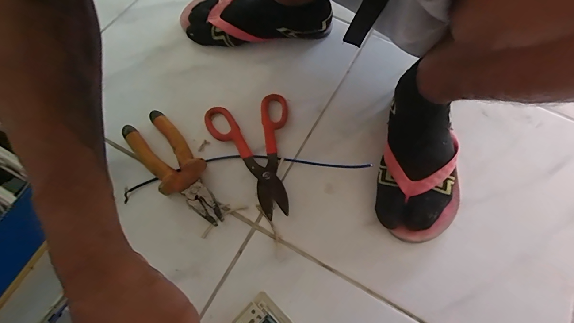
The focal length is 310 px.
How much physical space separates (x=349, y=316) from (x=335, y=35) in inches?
17.54

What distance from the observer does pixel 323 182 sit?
42.6cm

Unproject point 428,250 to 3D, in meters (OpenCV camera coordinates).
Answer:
(0.184, 0.116, 0.399)

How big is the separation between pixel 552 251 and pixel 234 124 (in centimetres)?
46.9

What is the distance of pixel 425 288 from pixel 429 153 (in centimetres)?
17.4

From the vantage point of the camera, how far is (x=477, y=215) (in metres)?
0.417

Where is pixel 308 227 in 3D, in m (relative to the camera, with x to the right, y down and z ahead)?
(0.028, 0.086, 0.403)

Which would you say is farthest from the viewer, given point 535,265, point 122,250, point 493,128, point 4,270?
point 493,128

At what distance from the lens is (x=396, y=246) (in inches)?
15.74

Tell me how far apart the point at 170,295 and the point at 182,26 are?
18.37 inches

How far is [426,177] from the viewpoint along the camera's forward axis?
40.2cm

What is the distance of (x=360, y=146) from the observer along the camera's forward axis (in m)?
0.456

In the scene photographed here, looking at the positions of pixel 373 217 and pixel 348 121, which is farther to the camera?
pixel 348 121

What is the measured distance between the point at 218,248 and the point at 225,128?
0.559 feet

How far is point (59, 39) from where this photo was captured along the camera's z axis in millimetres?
200

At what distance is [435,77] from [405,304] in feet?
0.893

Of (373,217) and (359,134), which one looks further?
(359,134)

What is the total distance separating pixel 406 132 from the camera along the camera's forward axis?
17.00 inches

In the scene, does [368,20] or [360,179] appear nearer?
[368,20]

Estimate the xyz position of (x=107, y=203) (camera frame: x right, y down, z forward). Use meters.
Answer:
(-0.117, 0.027, 0.200)

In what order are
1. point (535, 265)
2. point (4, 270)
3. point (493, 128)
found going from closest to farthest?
point (4, 270), point (535, 265), point (493, 128)

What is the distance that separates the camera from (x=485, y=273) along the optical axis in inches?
15.46

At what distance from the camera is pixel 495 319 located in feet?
1.224
